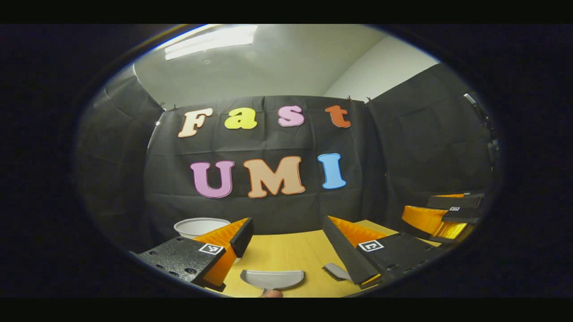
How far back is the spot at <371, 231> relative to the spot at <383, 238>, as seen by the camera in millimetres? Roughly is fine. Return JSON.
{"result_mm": 22}
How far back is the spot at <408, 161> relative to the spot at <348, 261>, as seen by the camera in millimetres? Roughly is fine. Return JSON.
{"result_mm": 563}
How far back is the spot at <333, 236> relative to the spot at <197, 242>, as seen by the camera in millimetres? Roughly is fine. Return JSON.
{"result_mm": 42}
